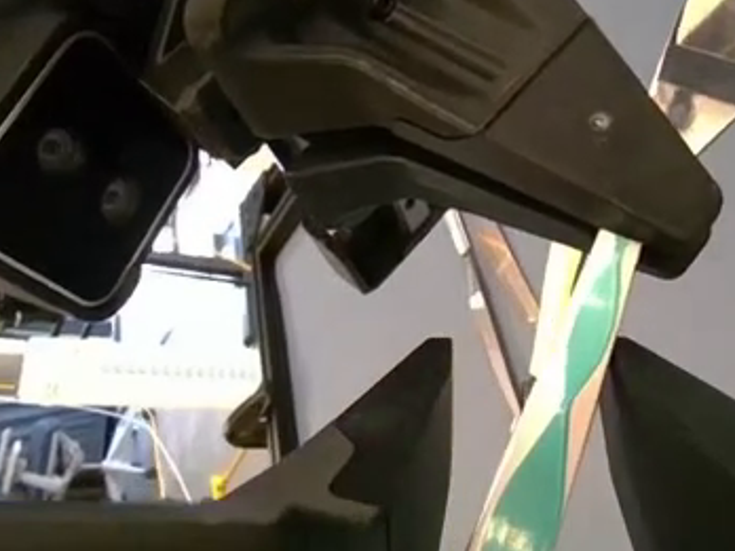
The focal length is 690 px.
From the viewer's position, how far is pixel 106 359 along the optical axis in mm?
1934

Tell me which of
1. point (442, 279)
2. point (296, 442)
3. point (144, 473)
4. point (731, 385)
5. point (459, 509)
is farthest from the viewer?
point (144, 473)

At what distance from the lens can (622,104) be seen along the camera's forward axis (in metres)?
0.099

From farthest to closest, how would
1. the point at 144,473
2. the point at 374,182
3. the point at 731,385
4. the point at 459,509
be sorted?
the point at 144,473 → the point at 459,509 → the point at 731,385 → the point at 374,182

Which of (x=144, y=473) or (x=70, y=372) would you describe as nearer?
(x=70, y=372)

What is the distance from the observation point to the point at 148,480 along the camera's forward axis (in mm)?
3680

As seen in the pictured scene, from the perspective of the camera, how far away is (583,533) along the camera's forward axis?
31.7 centimetres

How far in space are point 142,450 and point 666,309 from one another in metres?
3.782

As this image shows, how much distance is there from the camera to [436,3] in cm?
10.6

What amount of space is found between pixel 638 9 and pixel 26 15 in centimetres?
29.6

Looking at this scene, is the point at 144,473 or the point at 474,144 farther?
the point at 144,473

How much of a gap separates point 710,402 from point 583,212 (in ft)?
0.115

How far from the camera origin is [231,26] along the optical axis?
101 mm

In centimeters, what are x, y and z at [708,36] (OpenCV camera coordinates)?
(5.3, -3.7, 9.8)

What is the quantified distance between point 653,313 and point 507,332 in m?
0.099

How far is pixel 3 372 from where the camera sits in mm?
3700

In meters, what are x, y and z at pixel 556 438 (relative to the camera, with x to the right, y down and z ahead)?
(0.027, 0.023, 0.095)

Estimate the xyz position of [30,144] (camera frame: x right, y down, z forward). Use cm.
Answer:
(-5.6, -2.2, 12.3)

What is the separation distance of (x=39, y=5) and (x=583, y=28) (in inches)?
3.57

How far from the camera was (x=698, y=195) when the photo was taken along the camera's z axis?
0.097 m

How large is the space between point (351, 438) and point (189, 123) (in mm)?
81

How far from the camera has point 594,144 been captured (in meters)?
0.099

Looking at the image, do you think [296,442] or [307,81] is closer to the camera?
[307,81]
